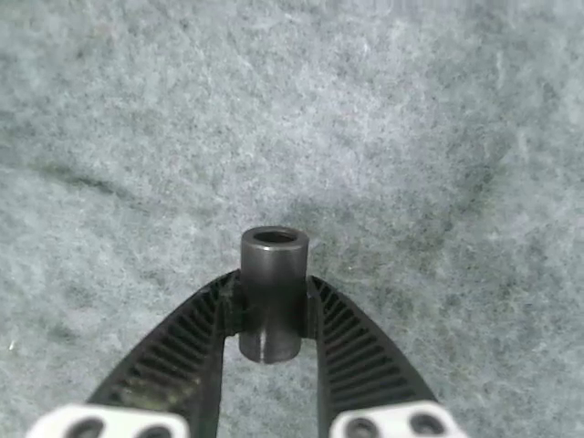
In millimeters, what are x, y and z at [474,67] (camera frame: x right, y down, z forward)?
(66, -52, 146)

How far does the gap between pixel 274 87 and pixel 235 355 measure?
0.094 m

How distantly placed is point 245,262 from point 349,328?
3.4cm

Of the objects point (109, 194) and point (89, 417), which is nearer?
point (89, 417)

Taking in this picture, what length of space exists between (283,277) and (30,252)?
89 mm

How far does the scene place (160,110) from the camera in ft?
0.466

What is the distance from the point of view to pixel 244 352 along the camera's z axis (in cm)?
12.2

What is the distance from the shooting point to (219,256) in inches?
5.63

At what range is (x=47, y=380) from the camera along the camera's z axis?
5.54 inches

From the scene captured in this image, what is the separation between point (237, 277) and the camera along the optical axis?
0.416 feet

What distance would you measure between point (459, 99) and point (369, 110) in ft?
0.105

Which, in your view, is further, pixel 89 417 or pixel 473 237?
pixel 473 237

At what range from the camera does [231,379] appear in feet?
0.471

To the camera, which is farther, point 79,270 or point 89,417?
point 79,270

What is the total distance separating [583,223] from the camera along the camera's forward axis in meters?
0.148

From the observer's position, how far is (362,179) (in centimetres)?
14.5

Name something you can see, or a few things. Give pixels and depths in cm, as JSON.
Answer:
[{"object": "sleeve", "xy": [275, 292], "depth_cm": 11.5}]

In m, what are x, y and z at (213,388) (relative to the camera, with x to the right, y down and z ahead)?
(-0.017, 0.038, 0.092)
